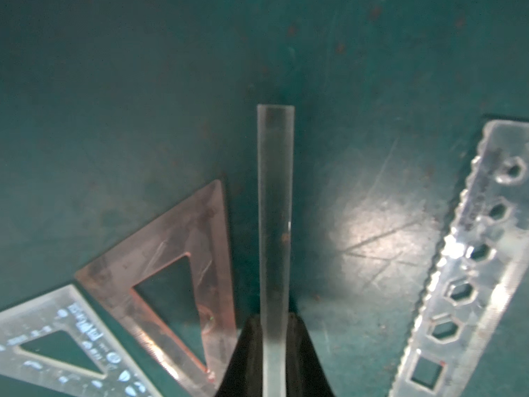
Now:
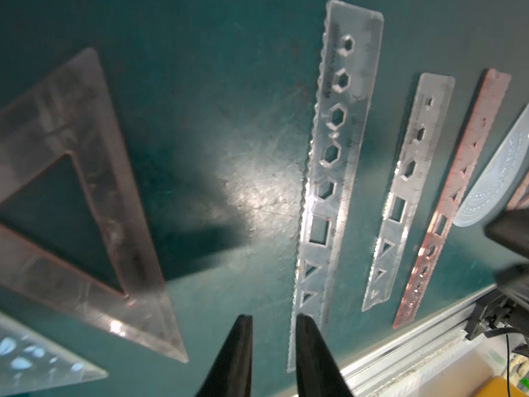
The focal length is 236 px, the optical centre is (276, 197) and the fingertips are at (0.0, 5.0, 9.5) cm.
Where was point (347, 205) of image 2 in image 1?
[477, 355]
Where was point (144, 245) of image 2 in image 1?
[229, 334]
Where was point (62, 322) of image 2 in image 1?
[161, 372]
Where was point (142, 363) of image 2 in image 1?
out of view
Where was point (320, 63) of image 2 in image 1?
[463, 191]
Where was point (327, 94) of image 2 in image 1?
[467, 226]
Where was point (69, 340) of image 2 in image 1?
[162, 387]
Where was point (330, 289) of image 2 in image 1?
out of view
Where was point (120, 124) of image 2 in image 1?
[229, 235]
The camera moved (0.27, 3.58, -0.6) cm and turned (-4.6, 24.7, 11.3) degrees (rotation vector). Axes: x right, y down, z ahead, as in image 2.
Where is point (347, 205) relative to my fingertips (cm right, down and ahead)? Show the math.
Match in image 1: (477, 355)
Lens distortion: small, but non-square pixels can throw off triangulation
Depth ≈ 13.8 cm
Right of the camera = (x − centre x) × depth / focal length = (347 − 276) × 13.8 / 236 = 4.2 cm
Down from the camera = (y − centre y) × depth / focal length = (205 − 197) × 13.8 / 236 = 0.5 cm
Offset = (right, down, depth) − fingertips = (4.2, 0.5, 13.8) − (0.0, 5.0, 9.5) = (4.2, -4.5, 4.3) cm
Between the fingers? no
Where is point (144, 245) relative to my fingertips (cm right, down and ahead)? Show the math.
Match in image 1: (229, 334)
Lens distortion: small
Without the rotation = (229, 334) rotated by (4.6, -24.7, -11.3) degrees = (144, 348)
Disparity in y = 348 − 245 = 103 px
Pixels from centre = 348 − 197 = 151 px
Depth = (focal length × move down − pixels from centre × move ahead) / disparity = (236 × 3.58 − 151 × (-0.6)) / 103 = (844.88 − (-90.6)) / 103 = 935.48 / 103 = 9.1 cm
Right of the camera = (x − centre x) × depth / focal length = (144 − 276) × 9.1 / 236 = -5.1 cm
Down from the camera = (y − centre y) × depth / focal length = (245 − 197) × 9.1 / 236 = 1.9 cm
Offset = (right, down, depth) − fingertips = (-5.1, 1.9, 9.1) − (0.0, 5.0, 9.5) = (-5.1, -3.1, -0.4) cm
Between the fingers? no
